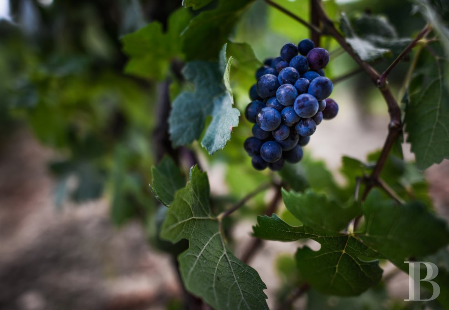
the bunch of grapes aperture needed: 7 cm
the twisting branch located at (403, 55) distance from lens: 33 cm
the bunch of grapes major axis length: 11 cm
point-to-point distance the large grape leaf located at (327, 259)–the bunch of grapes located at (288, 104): 14 cm
